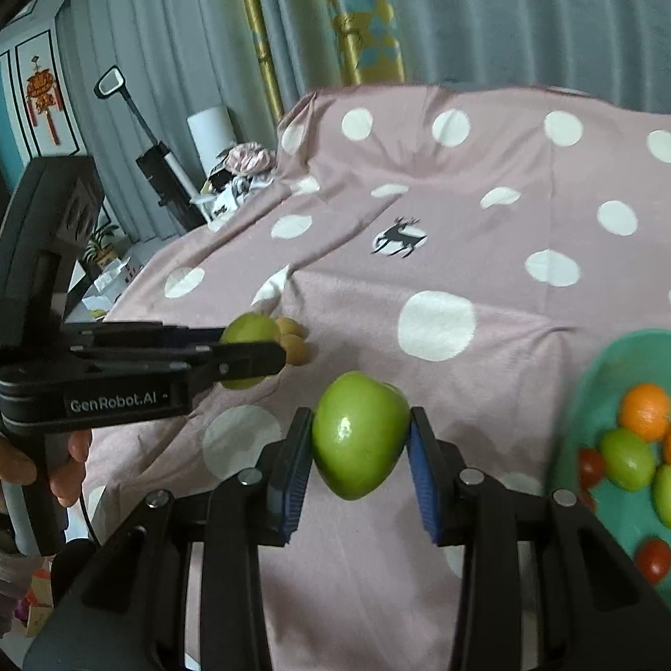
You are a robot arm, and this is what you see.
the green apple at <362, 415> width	3.2 centimeters
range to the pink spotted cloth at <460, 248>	36.8 centimeters
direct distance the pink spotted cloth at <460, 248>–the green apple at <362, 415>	32.4 centimeters
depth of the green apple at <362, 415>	9.9 centimeters
